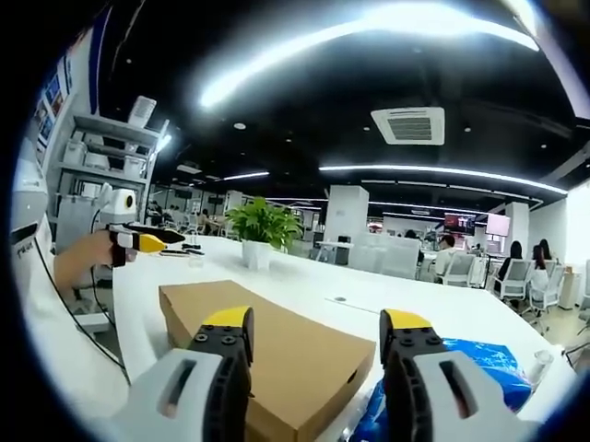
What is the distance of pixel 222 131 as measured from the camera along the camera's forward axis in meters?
3.14

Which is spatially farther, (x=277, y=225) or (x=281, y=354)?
(x=277, y=225)

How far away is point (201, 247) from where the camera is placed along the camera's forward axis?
3.605ft

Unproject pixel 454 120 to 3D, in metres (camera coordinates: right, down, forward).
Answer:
(2.002, -1.458, 1.844)

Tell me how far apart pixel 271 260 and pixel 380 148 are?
3023 millimetres

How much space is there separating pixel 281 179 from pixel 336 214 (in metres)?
1.84

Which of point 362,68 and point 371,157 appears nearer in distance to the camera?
point 362,68

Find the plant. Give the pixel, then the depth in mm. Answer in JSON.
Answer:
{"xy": [263, 226], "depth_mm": 827}

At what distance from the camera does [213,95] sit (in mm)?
2057

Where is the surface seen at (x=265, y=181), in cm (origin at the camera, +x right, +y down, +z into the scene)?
(-132.0, -123.2, 537.7)

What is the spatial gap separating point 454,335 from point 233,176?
5.83 m

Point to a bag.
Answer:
[479,368]

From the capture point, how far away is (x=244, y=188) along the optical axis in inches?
211.76

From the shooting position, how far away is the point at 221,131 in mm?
3117

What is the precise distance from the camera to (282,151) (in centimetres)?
392.8

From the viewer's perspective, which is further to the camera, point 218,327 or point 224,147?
point 224,147

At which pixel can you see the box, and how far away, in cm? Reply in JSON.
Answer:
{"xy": [277, 345], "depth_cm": 17.4}

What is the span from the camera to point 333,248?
430.0cm

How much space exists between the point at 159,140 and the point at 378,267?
2.51 m

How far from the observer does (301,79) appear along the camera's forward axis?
1.82m
